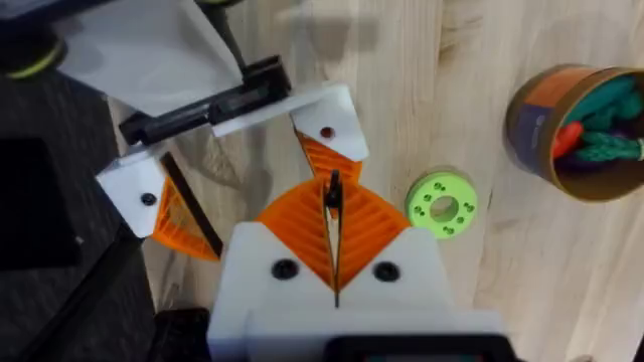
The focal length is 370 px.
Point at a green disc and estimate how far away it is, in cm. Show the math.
Position in the image: (441, 205)
Opposite edges: (410, 188), (472, 219)
Size in pixels = sqrt((472 - 410)^2 + (219 - 188)^2) = 69 px
True size ≈ 9.2 cm
Depth = focal length * true size / size in pixels = 370 * 9.2 / 69 = 49.3 cm
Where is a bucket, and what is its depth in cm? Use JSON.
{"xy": [548, 96], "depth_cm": 38.1}
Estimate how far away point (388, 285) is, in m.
0.135
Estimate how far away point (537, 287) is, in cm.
55.3
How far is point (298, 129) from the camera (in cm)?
24.0
